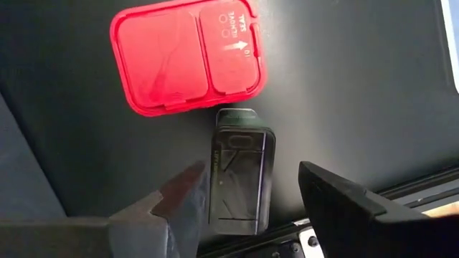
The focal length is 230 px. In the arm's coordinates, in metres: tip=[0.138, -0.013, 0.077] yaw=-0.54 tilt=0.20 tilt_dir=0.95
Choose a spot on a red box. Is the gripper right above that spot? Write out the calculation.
Red box: at (187, 46)
Where the gripper would land: (253, 168)
Error right in the image ≈ -0.030 m
Error up in the image ≈ 0.056 m
Image right, in the arm's axes = (cos(yaw), sin(yaw)) = (cos(-0.54), sin(-0.54)) = (0.858, -0.514)
Image up, in the arm's axes = (-sin(yaw), cos(yaw)) = (0.514, 0.858)
Move = error right × image right + error up × image up = -0.030 × (0.858, -0.514) + 0.056 × (0.514, 0.858) = (0.003, 0.063) m
Target = tip + move = (0.138, -0.013) + (0.003, 0.063) = (0.141, 0.050) m
Length of the move = √(0.003² + 0.063²) = 0.063 m
Lined up (within 0.02 m)? 0.063 ≥ 0.02, so no
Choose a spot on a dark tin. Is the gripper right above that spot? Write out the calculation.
Dark tin: at (244, 138)
Where the gripper would land: (253, 168)
Error right in the image ≈ -0.005 m
Error up in the image ≈ 0.014 m
Image right, in the arm's axes = (cos(yaw), sin(yaw)) = (cos(-0.54), sin(-0.54)) = (0.858, -0.514)
Image up, in the arm's axes = (-sin(yaw), cos(yaw)) = (0.514, 0.858)
Move = error right × image right + error up × image up = -0.005 × (0.858, -0.514) + 0.014 × (0.514, 0.858) = (0.003, 0.015) m
Target = tip + move = (0.138, -0.013) + (0.003, 0.015) = (0.141, 0.002) m
Length of the move = √(0.003² + 0.015²) = 0.015 m
Lined up (within 0.02 m)? 0.015 < 0.02, so yes
